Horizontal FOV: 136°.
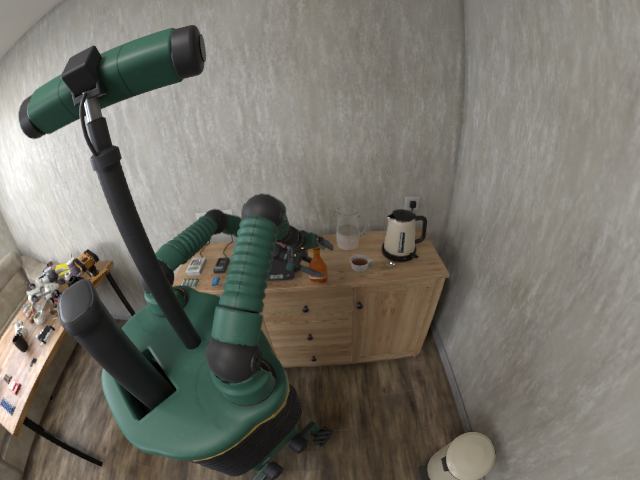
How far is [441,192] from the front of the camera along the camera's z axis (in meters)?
1.41

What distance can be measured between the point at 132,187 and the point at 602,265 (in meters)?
2.14

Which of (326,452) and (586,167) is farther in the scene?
(326,452)

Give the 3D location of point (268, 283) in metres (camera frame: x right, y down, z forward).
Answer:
(-0.239, 0.201, 1.218)

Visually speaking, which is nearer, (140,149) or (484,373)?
(484,373)

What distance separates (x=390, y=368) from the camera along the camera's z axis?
1602 millimetres

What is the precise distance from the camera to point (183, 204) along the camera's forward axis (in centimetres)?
140.9

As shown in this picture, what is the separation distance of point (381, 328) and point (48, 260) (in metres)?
2.96

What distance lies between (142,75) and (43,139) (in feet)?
6.03

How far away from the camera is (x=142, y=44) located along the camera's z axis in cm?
27.2

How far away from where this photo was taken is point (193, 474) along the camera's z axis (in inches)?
39.62

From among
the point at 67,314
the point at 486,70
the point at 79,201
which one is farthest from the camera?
the point at 79,201

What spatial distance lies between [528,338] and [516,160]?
693mm

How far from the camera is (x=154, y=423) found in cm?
41.8

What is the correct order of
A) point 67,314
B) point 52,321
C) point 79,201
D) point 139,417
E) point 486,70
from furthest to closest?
point 79,201 > point 52,321 > point 486,70 > point 139,417 > point 67,314

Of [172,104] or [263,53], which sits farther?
[172,104]

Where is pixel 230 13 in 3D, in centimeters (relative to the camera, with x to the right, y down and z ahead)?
(-40.6, -102.7, 86.4)

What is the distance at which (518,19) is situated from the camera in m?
0.54

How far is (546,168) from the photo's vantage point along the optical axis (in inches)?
25.84

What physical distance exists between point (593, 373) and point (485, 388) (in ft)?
2.35

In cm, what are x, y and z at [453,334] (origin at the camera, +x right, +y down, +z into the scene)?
(83.5, 59.1, 146.7)

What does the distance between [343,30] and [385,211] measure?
0.98 meters

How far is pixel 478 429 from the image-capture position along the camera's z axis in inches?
40.13
